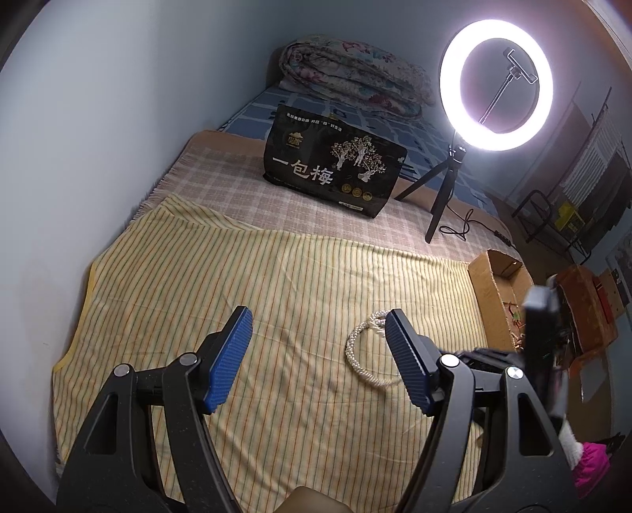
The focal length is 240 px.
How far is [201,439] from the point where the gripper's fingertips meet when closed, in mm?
93

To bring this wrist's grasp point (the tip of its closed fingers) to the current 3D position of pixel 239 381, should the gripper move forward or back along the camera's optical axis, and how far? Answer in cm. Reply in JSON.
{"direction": "forward", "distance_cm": 9.6}

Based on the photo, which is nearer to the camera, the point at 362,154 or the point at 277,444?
the point at 277,444

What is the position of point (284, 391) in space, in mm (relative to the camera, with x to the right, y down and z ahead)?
(-35, 156, 233)

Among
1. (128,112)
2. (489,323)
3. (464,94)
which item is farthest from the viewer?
(489,323)

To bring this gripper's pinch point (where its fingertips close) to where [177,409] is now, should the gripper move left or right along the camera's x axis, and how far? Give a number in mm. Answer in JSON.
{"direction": "left", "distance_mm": 40}

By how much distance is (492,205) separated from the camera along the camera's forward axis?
784 mm

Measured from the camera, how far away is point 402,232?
0.460 meters

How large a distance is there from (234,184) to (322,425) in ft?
1.317

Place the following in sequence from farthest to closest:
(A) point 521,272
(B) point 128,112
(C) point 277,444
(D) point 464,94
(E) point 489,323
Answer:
1. (A) point 521,272
2. (E) point 489,323
3. (D) point 464,94
4. (B) point 128,112
5. (C) point 277,444

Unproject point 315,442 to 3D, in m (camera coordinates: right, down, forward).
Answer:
(-0.001, 0.210, 0.203)

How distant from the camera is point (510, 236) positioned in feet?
2.135

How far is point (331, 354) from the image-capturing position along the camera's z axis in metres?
0.275

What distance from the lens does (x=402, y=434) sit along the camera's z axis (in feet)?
0.733

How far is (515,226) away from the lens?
1.557 meters

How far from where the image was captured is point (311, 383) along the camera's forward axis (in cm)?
24.6

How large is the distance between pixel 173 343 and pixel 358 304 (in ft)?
0.811

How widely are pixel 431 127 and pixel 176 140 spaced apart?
1449 mm

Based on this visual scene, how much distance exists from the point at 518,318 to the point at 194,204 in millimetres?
687

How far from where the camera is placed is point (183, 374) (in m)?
0.065

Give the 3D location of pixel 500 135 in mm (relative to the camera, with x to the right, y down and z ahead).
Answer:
(346, -215, 323)

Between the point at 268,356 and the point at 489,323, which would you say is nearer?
the point at 268,356

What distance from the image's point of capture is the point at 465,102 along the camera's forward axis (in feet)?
0.964

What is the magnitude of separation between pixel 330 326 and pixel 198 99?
52.2 cm

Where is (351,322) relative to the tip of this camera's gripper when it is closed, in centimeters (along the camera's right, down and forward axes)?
(4.6, 6.2, 18.1)

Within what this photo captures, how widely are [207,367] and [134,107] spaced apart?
1.197 ft
